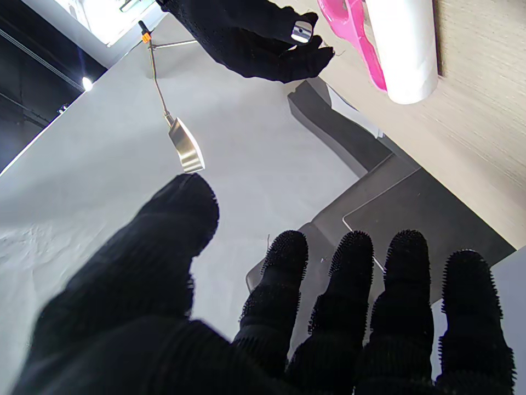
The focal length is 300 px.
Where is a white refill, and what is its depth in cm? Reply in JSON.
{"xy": [400, 17], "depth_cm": 20.4}
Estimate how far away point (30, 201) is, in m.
0.903
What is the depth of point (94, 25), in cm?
445.3
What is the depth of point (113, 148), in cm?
89.0
